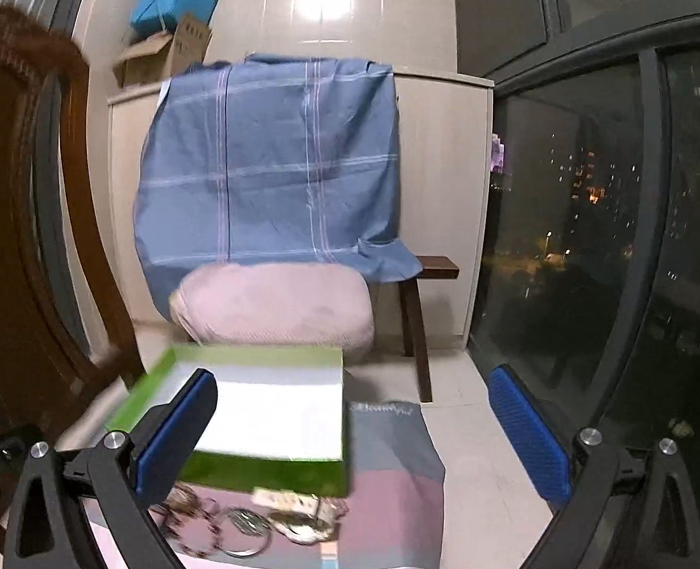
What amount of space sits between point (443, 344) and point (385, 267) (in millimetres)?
568

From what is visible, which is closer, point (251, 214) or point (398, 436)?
point (398, 436)

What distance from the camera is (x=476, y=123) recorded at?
100.3cm

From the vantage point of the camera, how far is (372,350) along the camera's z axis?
1333mm

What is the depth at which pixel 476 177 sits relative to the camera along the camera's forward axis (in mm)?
1074

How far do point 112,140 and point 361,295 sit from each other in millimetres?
1283

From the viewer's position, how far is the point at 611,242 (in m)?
0.518

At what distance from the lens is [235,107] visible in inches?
37.14

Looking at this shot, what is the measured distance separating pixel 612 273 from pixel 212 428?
78.2 cm

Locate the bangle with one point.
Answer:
(249, 529)

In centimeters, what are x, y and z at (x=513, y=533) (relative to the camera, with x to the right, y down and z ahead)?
(38.7, 60.3, 52.8)

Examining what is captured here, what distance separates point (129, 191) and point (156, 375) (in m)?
1.099

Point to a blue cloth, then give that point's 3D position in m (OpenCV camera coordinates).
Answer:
(271, 167), at (-0.269, -0.394, 1.027)

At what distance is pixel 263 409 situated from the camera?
422mm

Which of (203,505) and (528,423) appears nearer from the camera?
(528,423)

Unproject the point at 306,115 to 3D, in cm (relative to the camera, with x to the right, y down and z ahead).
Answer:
(-14.9, -56.7, 97.7)

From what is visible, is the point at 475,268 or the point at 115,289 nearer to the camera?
the point at 115,289

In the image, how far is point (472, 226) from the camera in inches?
44.77

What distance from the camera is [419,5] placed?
3.738ft
